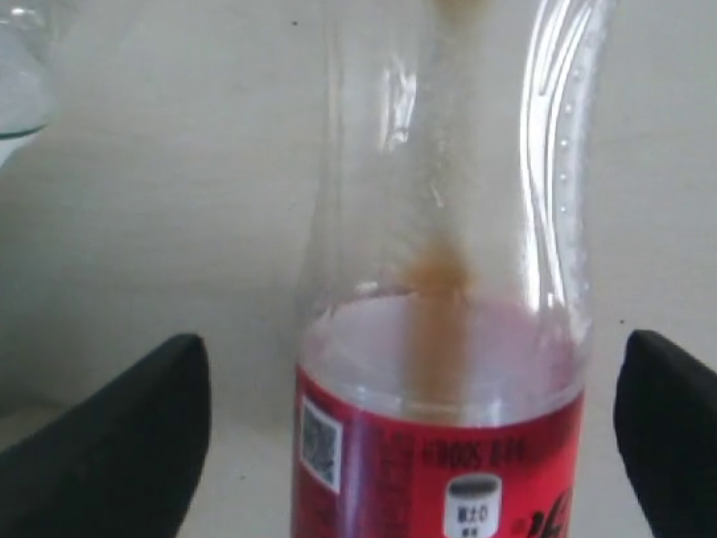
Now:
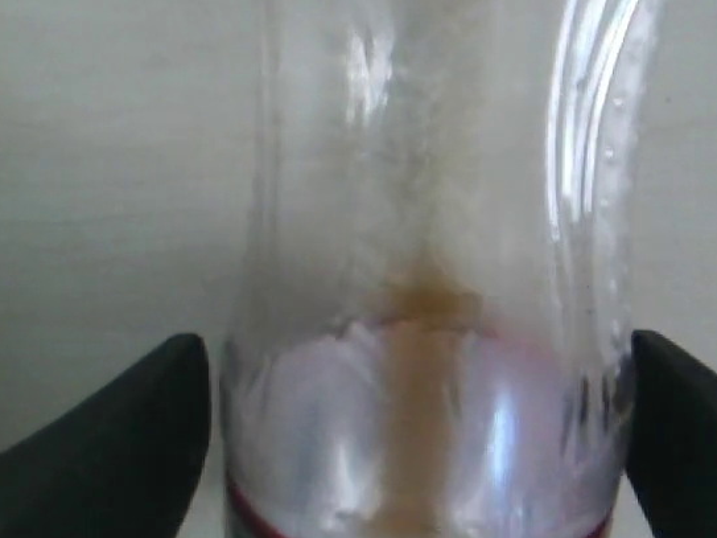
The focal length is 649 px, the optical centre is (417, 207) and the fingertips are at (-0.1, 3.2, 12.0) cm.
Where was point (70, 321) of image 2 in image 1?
[169, 291]
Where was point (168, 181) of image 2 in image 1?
[245, 180]
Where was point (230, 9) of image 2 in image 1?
[293, 50]
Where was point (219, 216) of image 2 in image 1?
[282, 208]
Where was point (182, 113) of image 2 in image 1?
[256, 128]
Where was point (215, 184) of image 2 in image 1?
[280, 182]
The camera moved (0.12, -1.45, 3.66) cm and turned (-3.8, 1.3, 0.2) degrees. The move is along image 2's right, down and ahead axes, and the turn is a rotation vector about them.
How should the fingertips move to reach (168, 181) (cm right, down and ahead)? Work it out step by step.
In image 1: (245, 180)
Lens distortion: small
With the camera's turn undone = (245, 180) rotated by (3.8, -1.3, -0.2) degrees = (228, 137)
Disparity in x = 228 - 168 = 60 px
Pixels from centre = 228 - 417 = -189 px
Depth = (focal length * move right - pixels from centre * move ahead) / disparity = (649 * 0.12 - (-189) * 3.66) / 60 = (77.88 - (-691.74)) / 60 = 769.62 / 60 = 12.8 cm
Right of the camera = (x - centre x) * depth / focal length = (168 - 417) * 12.8 / 649 = -4.9 cm
Down from the camera = (y - centre y) * depth / focal length = (181 - 207) * 12.8 / 649 = -0.5 cm
Offset = (right, down, depth) - fingertips = (-4.9, -0.5, 12.8) - (-0.1, 3.2, 12.0) = (-4.8, -3.7, 0.8) cm
Between the fingers? no
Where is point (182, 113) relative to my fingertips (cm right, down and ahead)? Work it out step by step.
In image 1: (256, 128)
Lens distortion: small
With the camera's turn undone = (256, 128) rotated by (3.8, -1.3, -0.2) degrees = (238, 84)
Disparity in x = 238 - 182 = 56 px
Pixels from centre = 238 - 417 = -179 px
Depth = (focal length * move right - pixels from centre * move ahead) / disparity = (649 * 0.12 - (-179) * 3.66) / 56 = (77.88 - (-655.14)) / 56 = 733.02 / 56 = 13.1 cm
Right of the camera = (x - centre x) * depth / focal length = (182 - 417) * 13.1 / 649 = -4.7 cm
Down from the camera = (y - centre y) * depth / focal length = (113 - 207) * 13.1 / 649 = -1.9 cm
Offset = (right, down, depth) - fingertips = (-4.7, -1.9, 13.1) - (-0.1, 3.2, 12.0) = (-4.6, -5.1, 1.1) cm
Between the fingers? no
